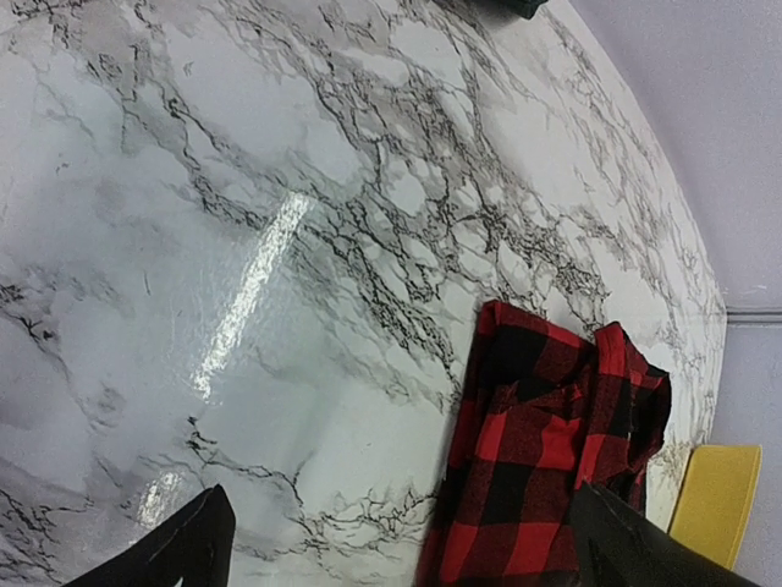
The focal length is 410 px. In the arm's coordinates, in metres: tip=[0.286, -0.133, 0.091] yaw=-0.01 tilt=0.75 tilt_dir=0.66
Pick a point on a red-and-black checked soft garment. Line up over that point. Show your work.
Red-and-black checked soft garment: at (560, 410)
Going straight down, the gripper lands at: (282, 430)
Offset right in the picture ≈ 0.160 m
Offset up in the picture ≈ -0.014 m (as if seen from straight overhead; perspective puts the point's pixel above the landing spot)
Picture right, in the arm's axes = (cos(yaw), sin(yaw)) = (cos(-0.01), sin(-0.01)) = (1.000, -0.010)
Picture up, in the arm's axes = (-sin(yaw), cos(yaw)) = (0.010, 1.000)
Move = offset right × picture right + offset up × picture up = 0.160 × (1.000, -0.010) + (-0.014) × (0.010, 1.000) = (0.160, -0.016) m
Goal = tip + move = (0.286, -0.133) + (0.160, -0.016) = (0.446, -0.149) m
Distance to move = √(0.160² + (-0.016)²) = 0.161 m
Lined up before the move (within 0.02 m)? 0.161 ≥ 0.02, so no
